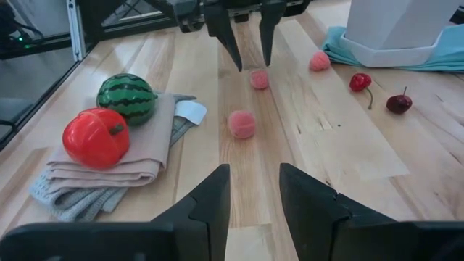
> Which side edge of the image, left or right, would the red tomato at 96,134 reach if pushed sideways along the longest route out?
Right
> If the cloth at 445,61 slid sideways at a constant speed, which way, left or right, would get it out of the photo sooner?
Right
